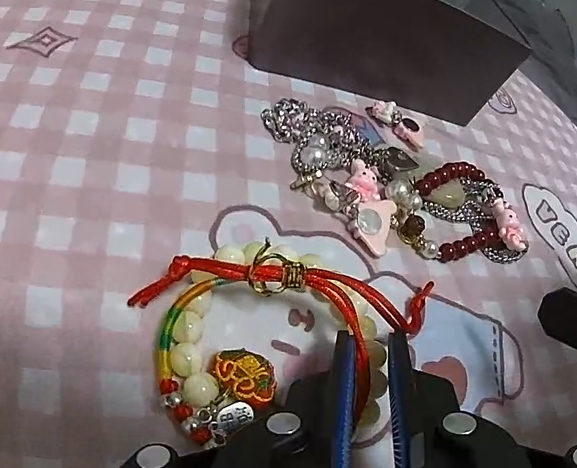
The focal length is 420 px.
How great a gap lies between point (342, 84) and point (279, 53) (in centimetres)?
3.8

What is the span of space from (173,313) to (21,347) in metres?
0.05

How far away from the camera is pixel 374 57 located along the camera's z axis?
19.2cm

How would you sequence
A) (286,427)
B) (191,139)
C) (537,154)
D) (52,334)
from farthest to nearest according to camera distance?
(537,154) > (191,139) > (52,334) > (286,427)

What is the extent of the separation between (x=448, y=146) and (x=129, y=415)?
201 millimetres

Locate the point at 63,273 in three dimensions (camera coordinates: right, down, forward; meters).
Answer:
(-0.068, 0.011, 0.112)

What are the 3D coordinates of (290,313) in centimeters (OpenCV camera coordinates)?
(0.0, 2.5, 13.2)

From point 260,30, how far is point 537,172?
20.0 cm

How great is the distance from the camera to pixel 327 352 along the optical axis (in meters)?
0.13

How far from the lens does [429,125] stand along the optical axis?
222mm

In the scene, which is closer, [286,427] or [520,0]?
[286,427]

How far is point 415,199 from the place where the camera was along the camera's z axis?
0.545ft

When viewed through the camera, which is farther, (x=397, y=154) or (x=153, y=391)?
(x=397, y=154)

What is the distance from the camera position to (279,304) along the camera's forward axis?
13.2cm

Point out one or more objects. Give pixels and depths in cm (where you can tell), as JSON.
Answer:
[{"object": "pink checked tablecloth", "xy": [27, 199], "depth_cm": 11.9}, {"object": "dark red bead bracelet", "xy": [457, 219]}, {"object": "dark grey open tin box", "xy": [389, 22], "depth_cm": 17.4}]

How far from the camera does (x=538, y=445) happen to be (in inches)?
5.11

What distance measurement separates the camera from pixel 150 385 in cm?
10.5

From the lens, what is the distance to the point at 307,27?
0.18m
